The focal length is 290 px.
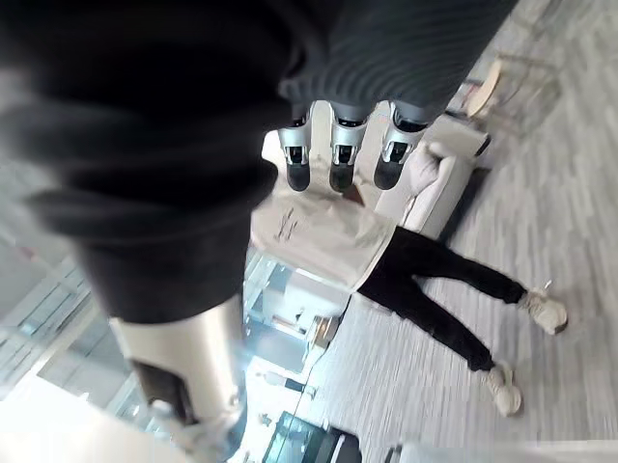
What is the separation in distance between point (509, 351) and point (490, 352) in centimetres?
8.1

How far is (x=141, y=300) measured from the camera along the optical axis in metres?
0.102

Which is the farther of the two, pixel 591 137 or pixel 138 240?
pixel 591 137

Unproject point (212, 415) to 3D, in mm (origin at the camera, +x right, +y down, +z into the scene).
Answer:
(-49, 95, 160)

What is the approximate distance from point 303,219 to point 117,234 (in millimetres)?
853

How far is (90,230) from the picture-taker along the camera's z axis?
6.6 centimetres

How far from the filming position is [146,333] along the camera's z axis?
0.120 meters

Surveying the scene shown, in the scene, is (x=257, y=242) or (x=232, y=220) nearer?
(x=232, y=220)

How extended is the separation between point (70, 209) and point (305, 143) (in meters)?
0.103

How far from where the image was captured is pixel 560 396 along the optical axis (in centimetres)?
81.7

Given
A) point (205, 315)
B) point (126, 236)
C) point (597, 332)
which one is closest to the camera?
point (126, 236)

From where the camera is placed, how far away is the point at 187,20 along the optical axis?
4.5 centimetres

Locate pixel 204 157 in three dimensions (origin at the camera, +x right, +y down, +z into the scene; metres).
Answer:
(-0.021, -0.018, 0.062)

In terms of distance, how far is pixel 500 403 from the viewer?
3.084ft

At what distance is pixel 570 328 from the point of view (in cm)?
86.9

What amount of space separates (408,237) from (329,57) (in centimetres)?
95.1

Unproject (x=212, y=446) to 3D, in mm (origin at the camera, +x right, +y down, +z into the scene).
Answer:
(-55, 126, 179)

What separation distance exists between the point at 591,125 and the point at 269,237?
47.35 inches

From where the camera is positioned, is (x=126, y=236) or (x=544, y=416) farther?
(x=544, y=416)

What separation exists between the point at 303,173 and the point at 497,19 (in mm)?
109

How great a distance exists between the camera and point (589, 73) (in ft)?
3.579

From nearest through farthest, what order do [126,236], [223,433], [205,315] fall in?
[126,236]
[205,315]
[223,433]

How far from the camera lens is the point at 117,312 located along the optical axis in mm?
108
